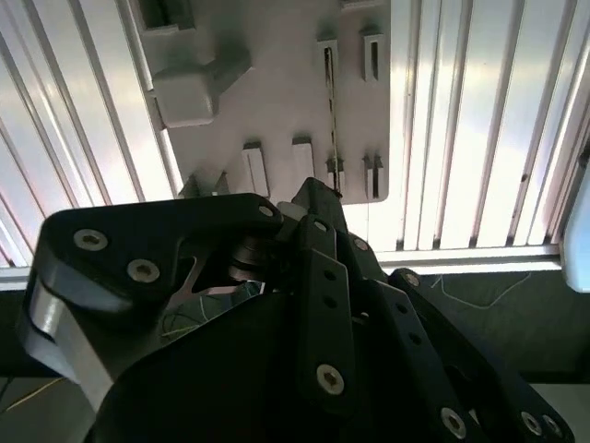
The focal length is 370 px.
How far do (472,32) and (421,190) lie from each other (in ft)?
0.483

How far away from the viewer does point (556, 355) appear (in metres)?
1.678

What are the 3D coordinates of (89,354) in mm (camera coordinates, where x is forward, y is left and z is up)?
(69, 39, -26)

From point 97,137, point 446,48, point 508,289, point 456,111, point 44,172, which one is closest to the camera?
point 446,48

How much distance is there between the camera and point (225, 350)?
0.070m

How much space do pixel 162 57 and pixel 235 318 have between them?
0.977 ft

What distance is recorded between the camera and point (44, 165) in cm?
37.8

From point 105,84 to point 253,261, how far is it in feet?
0.997

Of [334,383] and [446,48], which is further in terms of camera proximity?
[446,48]

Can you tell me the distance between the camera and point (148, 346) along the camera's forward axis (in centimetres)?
7.3

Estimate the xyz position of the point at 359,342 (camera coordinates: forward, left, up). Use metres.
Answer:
(0.089, -0.016, -0.030)

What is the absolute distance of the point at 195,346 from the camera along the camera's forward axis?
0.225 feet

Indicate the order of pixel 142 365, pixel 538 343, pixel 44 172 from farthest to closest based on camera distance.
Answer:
pixel 538 343, pixel 44 172, pixel 142 365

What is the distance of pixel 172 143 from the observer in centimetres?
35.1

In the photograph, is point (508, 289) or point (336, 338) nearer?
point (336, 338)

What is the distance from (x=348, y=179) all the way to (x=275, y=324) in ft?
0.958

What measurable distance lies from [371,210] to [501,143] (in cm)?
13.8

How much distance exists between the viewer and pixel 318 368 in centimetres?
6.7

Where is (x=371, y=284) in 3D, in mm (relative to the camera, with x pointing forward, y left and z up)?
(104, -22, -19)

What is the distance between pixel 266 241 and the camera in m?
0.115

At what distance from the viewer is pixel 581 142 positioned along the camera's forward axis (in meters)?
0.337

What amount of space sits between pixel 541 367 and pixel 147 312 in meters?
2.168

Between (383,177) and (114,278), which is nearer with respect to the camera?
(114,278)
